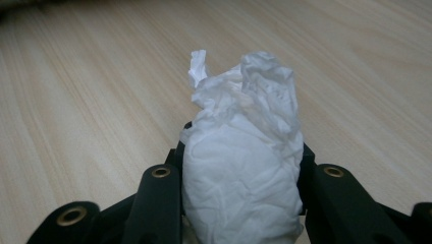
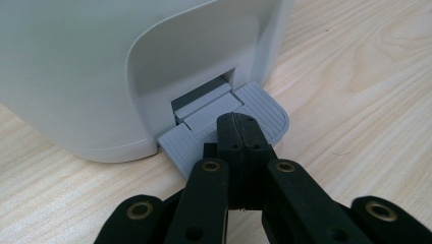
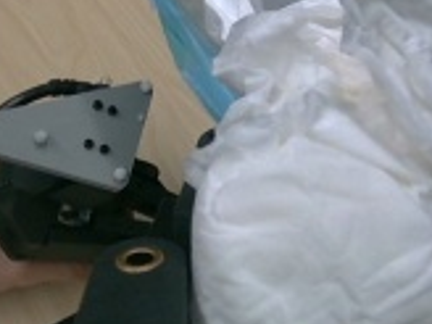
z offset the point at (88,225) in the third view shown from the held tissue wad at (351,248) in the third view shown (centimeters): 22.5
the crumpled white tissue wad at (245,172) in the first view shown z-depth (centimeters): 7.0
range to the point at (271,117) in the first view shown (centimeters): 8.1
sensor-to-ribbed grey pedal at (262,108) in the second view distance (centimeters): 12.8
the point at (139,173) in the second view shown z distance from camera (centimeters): 12.0
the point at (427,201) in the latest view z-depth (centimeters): 7.4
